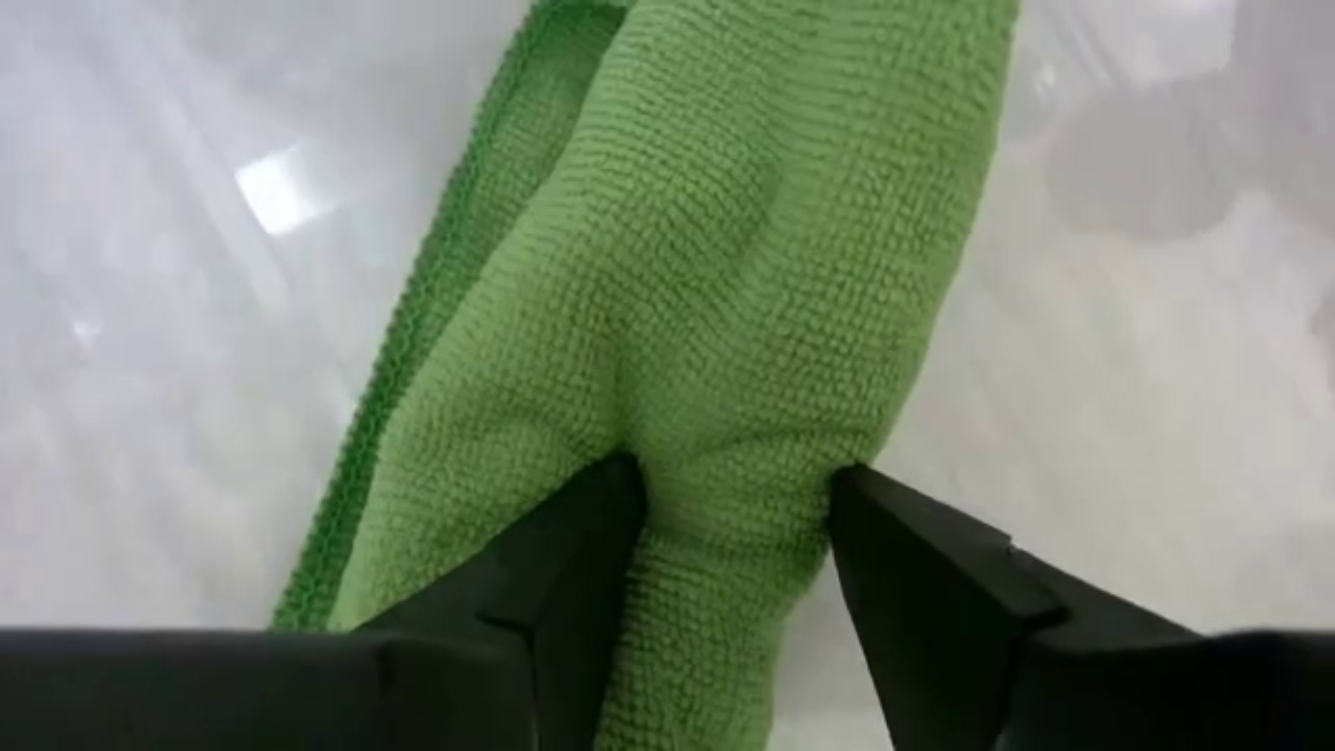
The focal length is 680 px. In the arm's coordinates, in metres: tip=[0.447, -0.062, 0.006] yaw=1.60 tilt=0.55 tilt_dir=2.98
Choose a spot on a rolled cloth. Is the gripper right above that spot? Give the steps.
Rolled cloth: at (735, 447)
Going straight down, the gripper lands at: (735, 500)
Error right in the image: about -0.003 m
Error up in the image: about 0.007 m
Image right, in the arm's axes = (cos(yaw), sin(yaw)) = (cos(1.60), sin(1.60)) = (-0.029, 1.000)
Image up, in the arm's axes = (-sin(yaw), cos(yaw)) = (-1.000, -0.029)
Move = error right * image right + error up * image up = -0.003 * (-0.029, 1.000) + 0.007 * (-1.000, -0.029) = (-0.007, -0.003) m
Target = tip + move = (0.447, -0.062) + (-0.007, -0.003) = (0.440, -0.065) m
Length of the move = sqrt((-0.007)^2 + (-0.003)^2) = 0.008 m
Lined up (within 0.02 m)? 0.008 < 0.02, so yes
